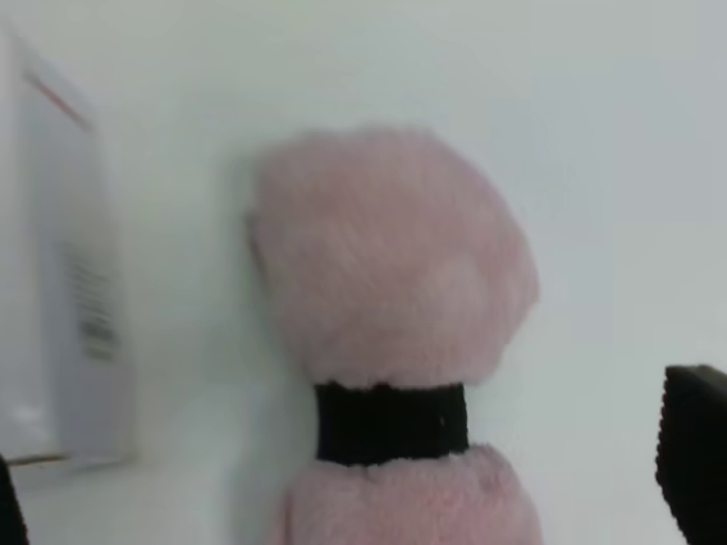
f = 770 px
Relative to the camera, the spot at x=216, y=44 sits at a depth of 34.9 cm.
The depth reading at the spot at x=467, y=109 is 34.0 cm.
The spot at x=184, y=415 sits 31.4 cm from the camera.
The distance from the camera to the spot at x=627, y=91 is 34.1 cm.
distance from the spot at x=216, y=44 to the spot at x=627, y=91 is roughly 18.3 cm
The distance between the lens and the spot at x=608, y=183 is 33.3 cm.
